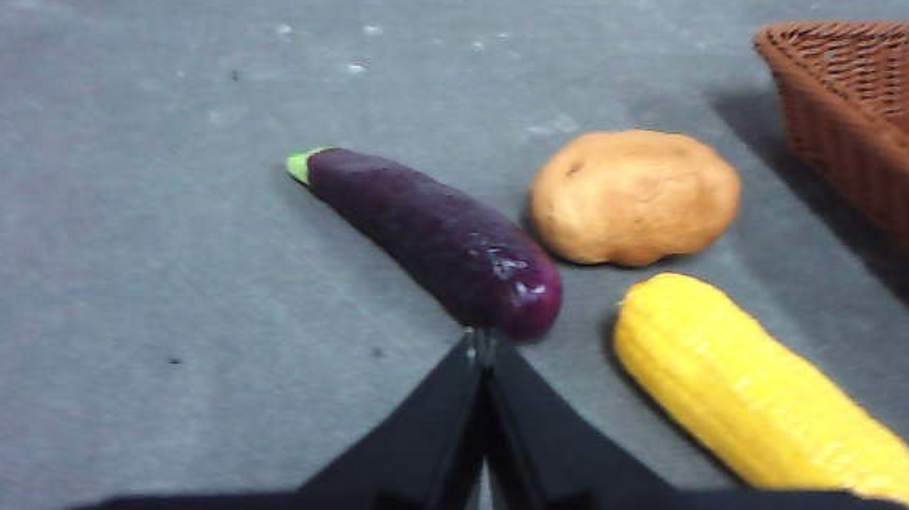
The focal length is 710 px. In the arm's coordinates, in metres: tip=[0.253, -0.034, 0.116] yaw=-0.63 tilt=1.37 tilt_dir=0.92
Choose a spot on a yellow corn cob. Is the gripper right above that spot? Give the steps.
Yellow corn cob: at (779, 405)
Spot straight below the gripper: below the picture
Gap right in the picture ≈ 0.100 m
Gap up in the picture ≈ 0.059 m
Picture right, in the arm's axes = (cos(yaw), sin(yaw)) = (cos(-0.63), sin(-0.63)) = (0.808, -0.589)
Picture up, in the arm's axes = (-sin(yaw), cos(yaw)) = (0.589, 0.808)
Move = gap right × picture right + gap up × picture up = 0.100 × (0.808, -0.589) + 0.059 × (0.589, 0.808) = (0.116, -0.011) m
New position = tip + move = (0.253, -0.034) + (0.116, -0.011) = (0.369, -0.045) m
Distance to move = √(0.116² + (-0.011)²) = 0.117 m
Lined up (within 0.02 m)? 0.117 ≥ 0.02, so no
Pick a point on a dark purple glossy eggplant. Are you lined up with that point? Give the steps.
Dark purple glossy eggplant: at (434, 236)
Spot straight below the gripper: below the picture
Gap right in the picture ≈ -0.011 m
Gap up in the picture ≈ 0.141 m
Picture right, in the arm's axes = (cos(yaw), sin(yaw)) = (cos(-0.63), sin(-0.63)) = (0.808, -0.589)
Picture up, in the arm's axes = (-sin(yaw), cos(yaw)) = (0.589, 0.808)
Move = gap right × picture right + gap up × picture up = -0.011 × (0.808, -0.589) + 0.141 × (0.589, 0.808) = (0.074, 0.120) m
New position = tip + move = (0.253, -0.034) + (0.074, 0.120) = (0.327, 0.086) m
Distance to move = √(0.074² + 0.120²) = 0.141 m
Lined up (within 0.02 m)? 0.141 ≥ 0.02, so no
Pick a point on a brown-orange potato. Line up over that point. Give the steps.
Brown-orange potato: at (635, 194)
Spot straight below the gripper: below the picture
Gap right in the picture ≈ 0.072 m
Gap up in the picture ≈ 0.165 m
Picture right, in the arm's axes = (cos(yaw), sin(yaw)) = (cos(-0.63), sin(-0.63)) = (0.808, -0.589)
Picture up, in the arm's axes = (-sin(yaw), cos(yaw)) = (0.589, 0.808)
Move = gap right × picture right + gap up × picture up = 0.072 × (0.808, -0.589) + 0.165 × (0.589, 0.808) = (0.155, 0.091) m
New position = tip + move = (0.253, -0.034) + (0.155, 0.091) = (0.408, 0.057) m
Distance to move = √(0.155² + 0.091²) = 0.180 m
Already lined up (within 0.02 m)? 0.180 ≥ 0.02, so no
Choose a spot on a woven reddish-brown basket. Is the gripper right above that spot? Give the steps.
Woven reddish-brown basket: at (890, 131)
Spot straight below the gripper: below the picture
Gap right in the picture ≈ 0.194 m
Gap up in the picture ≈ 0.203 m
Picture right, in the arm's axes = (cos(yaw), sin(yaw)) = (cos(-0.63), sin(-0.63)) = (0.808, -0.589)
Picture up, in the arm's axes = (-sin(yaw), cos(yaw)) = (0.589, 0.808)
Move = gap right × picture right + gap up × picture up = 0.194 × (0.808, -0.589) + 0.203 × (0.589, 0.808) = (0.276, 0.050) m
New position = tip + move = (0.253, -0.034) + (0.276, 0.050) = (0.529, 0.016) m
Distance to move = √(0.276² + 0.050²) = 0.280 m
Lined up (within 0.02 m)? 0.280 ≥ 0.02, so no
